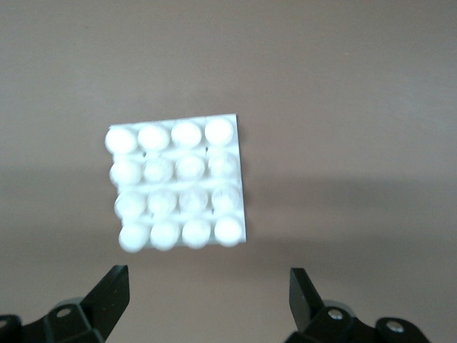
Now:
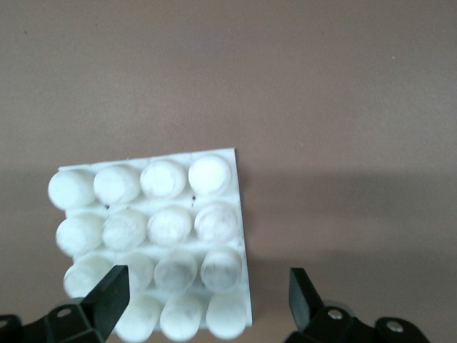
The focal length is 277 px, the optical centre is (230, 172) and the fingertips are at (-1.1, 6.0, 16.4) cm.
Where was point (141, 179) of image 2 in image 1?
[172, 133]
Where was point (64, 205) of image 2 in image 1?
[116, 152]
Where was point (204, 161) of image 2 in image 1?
[216, 121]
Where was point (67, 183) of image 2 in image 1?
[118, 136]
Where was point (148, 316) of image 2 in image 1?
[174, 230]
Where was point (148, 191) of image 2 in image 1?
[177, 141]
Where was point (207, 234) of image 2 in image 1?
[217, 171]
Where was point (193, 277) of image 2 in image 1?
[205, 203]
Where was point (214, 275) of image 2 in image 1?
[221, 198]
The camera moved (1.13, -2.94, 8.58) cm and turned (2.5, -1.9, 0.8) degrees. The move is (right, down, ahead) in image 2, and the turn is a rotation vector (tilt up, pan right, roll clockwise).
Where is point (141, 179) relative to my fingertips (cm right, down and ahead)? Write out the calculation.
In image 1: (172, 133)
Lens distortion: small
With the camera's turn undone = (172, 133) rotated by (-2.5, 1.9, -0.8) degrees = (181, 146)
Shift in x = 181 - 141 = 40 px
Pixels from centre = 181 - 230 = -49 px
Depth = (focal length * move right - pixels from centre * move ahead) / shift = (277 * 1.13 - (-49) * 8.58) / 40 = (313.01 - (-420.42)) / 40 = 733.43 / 40 = 18.3 cm
Right of the camera = (x - centre x) * depth / focal length = (141 - 230) * 18.3 / 277 = -5.9 cm
Down from the camera = (y - centre y) * depth / focal length = (179 - 172) * 18.3 / 277 = 0.5 cm
From the fingertips = (right, down, depth) - fingertips = (-5.9, 0.5, 18.3) - (-1.1, 6.0, 16.4) = (-4.8, -5.5, 1.9) cm
Is that point where the fingertips would close? no
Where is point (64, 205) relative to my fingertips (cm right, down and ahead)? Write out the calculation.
In image 1: (116, 152)
Lens distortion: small
With the camera's turn undone = (116, 152) rotated by (-2.5, 1.9, -0.8) degrees = (127, 166)
Shift in x = 127 - 64 = 63 px
Pixels from centre = 127 - 230 = -103 px
Depth = (focal length * move right - pixels from centre * move ahead) / shift = (277 * 1.13 - (-103) * 8.58) / 63 = (313.01 - (-883.74)) / 63 = 1196.75 / 63 = 19.0 cm
Right of the camera = (x - centre x) * depth / focal length = (64 - 230) * 19.0 / 277 = -11.4 cm
Down from the camera = (y - centre y) * depth / focal length = (205 - 172) * 19.0 / 277 = 2.3 cm
From the fingertips = (right, down, depth) - fingertips = (-11.4, 2.3, 19.0) - (-1.1, 6.0, 16.4) = (-10.3, -3.7, 2.6) cm
Is that point where the fingertips would close? no
